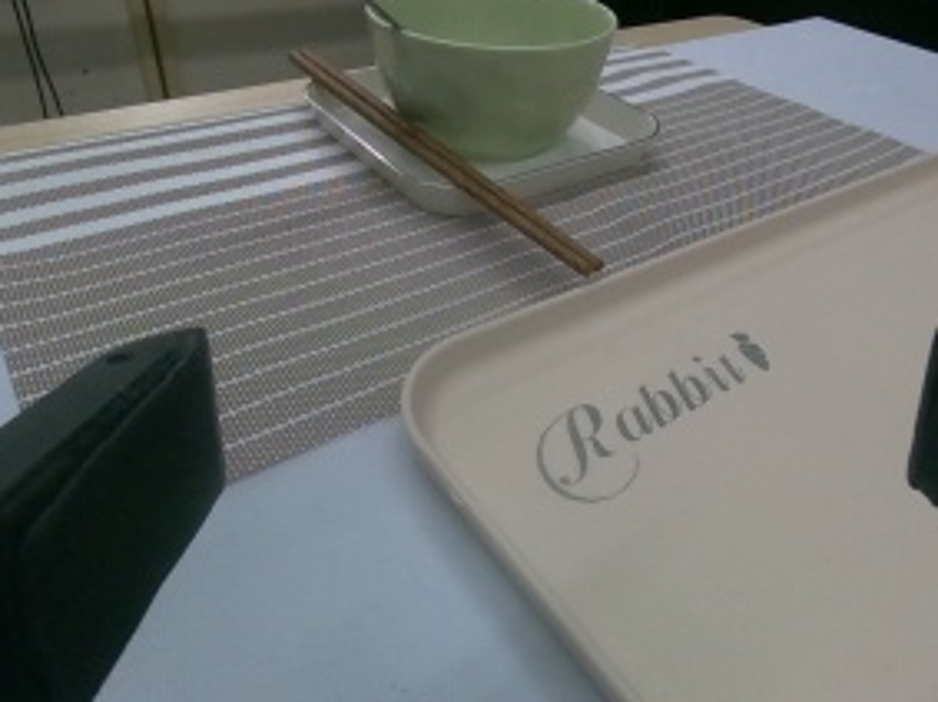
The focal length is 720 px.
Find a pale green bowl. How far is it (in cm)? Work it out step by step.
Position in the image: (492, 64)
Opposite edges: (382, 71), (598, 71)
Apparent size = 598 - 382 = 216 px
True size ~ 9.9 cm
Depth = focal length * true size / apparent size = 720 * 9.9 / 216 = 33.0 cm
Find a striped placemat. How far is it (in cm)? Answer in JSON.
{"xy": [217, 226], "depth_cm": 30.2}
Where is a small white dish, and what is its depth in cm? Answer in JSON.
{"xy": [604, 147], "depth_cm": 37.7}
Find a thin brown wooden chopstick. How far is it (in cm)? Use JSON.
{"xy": [485, 193], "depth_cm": 29.5}
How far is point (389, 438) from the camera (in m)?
0.211
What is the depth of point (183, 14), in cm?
138.2
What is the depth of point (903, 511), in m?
0.199
